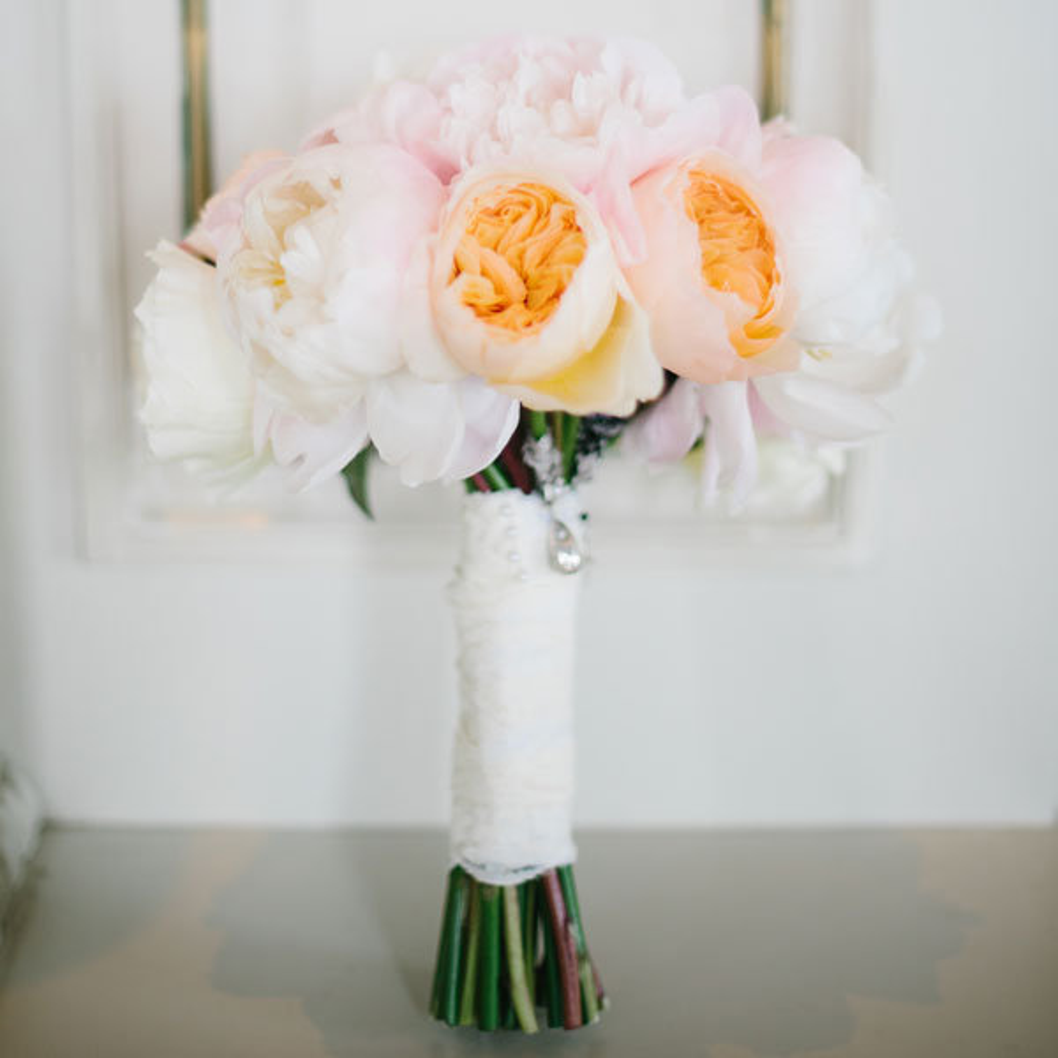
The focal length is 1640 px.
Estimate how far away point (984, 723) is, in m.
0.80
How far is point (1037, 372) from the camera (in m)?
0.77
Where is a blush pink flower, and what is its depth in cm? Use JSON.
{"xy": [542, 117], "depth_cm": 54.3}
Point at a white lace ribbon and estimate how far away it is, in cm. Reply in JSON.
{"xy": [514, 690], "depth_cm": 61.1}
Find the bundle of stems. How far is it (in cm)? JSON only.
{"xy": [542, 908], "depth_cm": 62.7}
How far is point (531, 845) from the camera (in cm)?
61.4
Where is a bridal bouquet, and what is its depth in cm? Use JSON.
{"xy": [526, 376], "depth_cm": 52.0}
